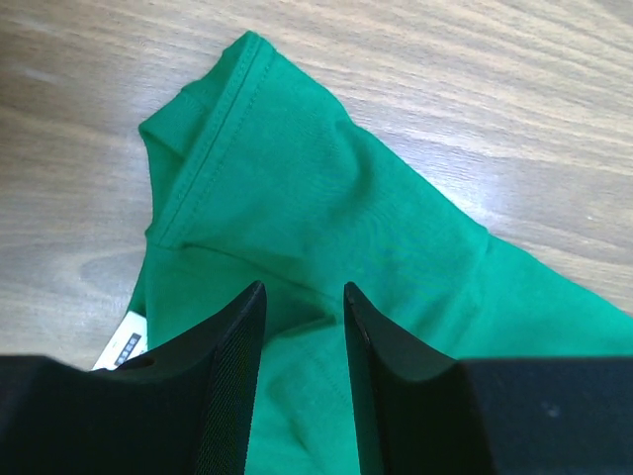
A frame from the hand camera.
1. Camera distance of the white label located at <123, 347>, in inches?
6 inches
2. What is the depth value of the spot at pixel <474, 286>?
A) 14 inches B) 28 inches C) 7 inches
C
3. how far away is the white label located at <123, 347> from the spot at pixel <404, 216>
A) 3 inches B) 5 inches
B
